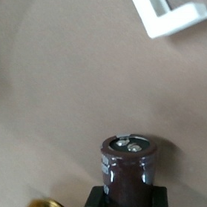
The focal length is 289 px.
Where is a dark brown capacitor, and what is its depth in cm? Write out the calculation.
Location: (128, 162)
Opposite edges: (107, 196), (151, 196)
Apparent size = 151 − 107 = 44 px
Actual size ≈ 2.3 cm
Distance = focal length × actual size / apparent size = 289 × 2.3 / 44 = 15.1 cm
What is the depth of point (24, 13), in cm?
18.3
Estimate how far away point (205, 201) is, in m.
0.170
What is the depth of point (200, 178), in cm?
16.8
